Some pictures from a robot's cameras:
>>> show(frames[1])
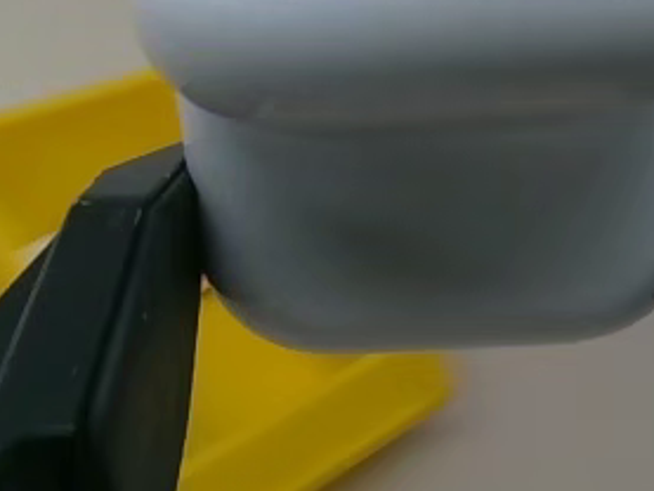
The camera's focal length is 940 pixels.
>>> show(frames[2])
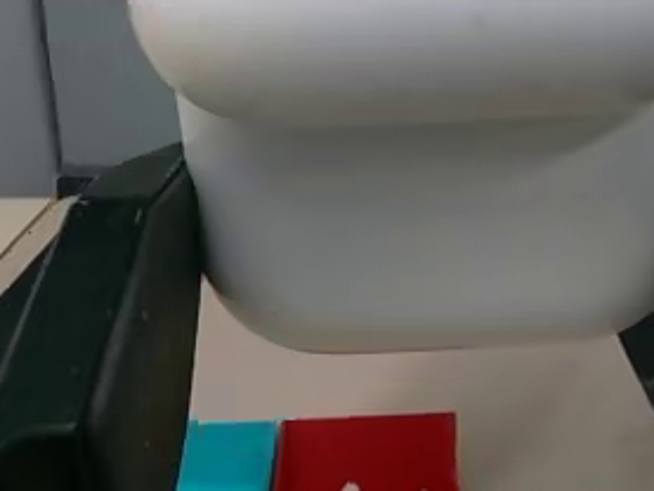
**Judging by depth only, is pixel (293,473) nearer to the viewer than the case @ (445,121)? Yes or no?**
No

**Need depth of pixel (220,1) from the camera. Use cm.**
~7.0 cm

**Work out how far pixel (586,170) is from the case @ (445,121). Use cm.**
~1.5 cm

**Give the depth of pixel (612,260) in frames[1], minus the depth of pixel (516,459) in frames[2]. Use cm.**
-27.8 cm

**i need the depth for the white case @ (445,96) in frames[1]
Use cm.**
~7.2 cm

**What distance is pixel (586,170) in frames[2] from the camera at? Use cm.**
~8.2 cm

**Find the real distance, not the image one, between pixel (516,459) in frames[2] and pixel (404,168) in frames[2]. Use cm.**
~30.2 cm

